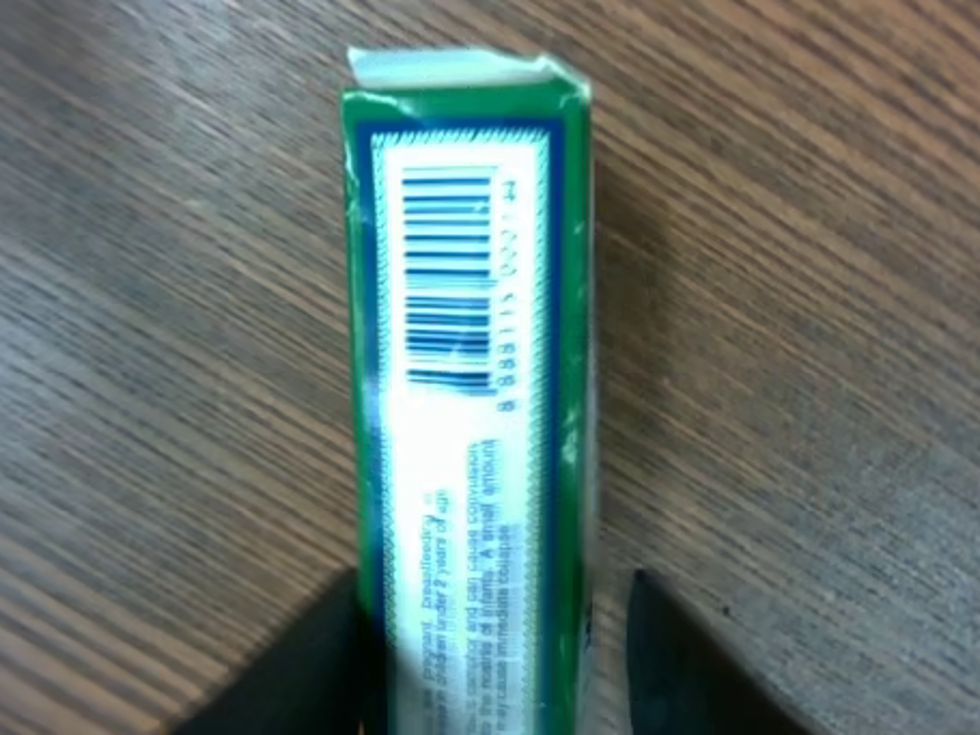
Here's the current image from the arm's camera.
Prompt: Left/right offset of the white barcode label at (464, 177) with respect to the end effector, in mm? Roughly is fine.
Response: Left by 3mm

Prompt: Quick one: depth of the white barcode label at (464, 177)?
A. 41mm
B. 67mm
Response: B.

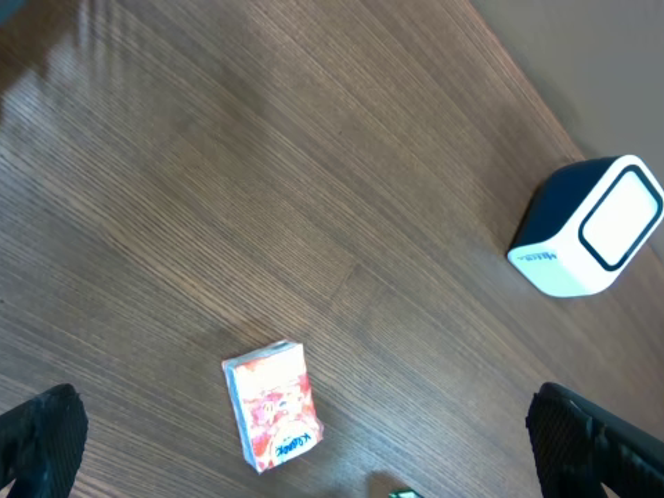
Prompt: Left/right offset of the red packet with respect to the end effector?
A. right by 27mm
B. left by 27mm
Response: B.

Prompt: Quick one: depth of the red packet?
A. 504mm
B. 867mm
C. 293mm
Response: C.

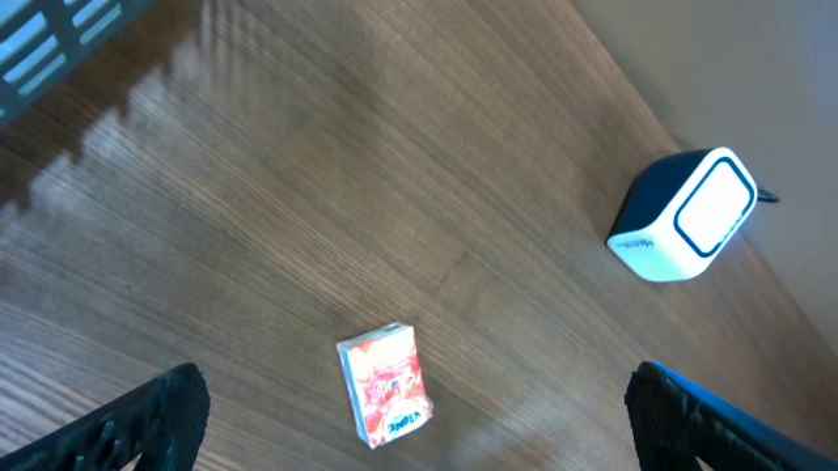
Prompt: Left/right offset of the red packet with respect to the end effector?
A. right by 27mm
B. left by 27mm
Response: B.

Prompt: Quick one: depth of the red packet?
A. 292mm
B. 624mm
Response: A.

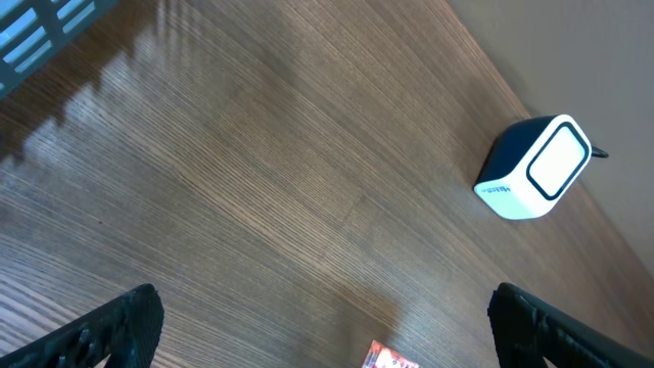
Prompt: Left/right offset of the red packet with respect to the end effector?
A. right by 56mm
B. left by 56mm
Response: A.

Prompt: Quick one: depth of the red packet?
A. 216mm
B. 364mm
C. 1037mm
D. 615mm
Response: B.

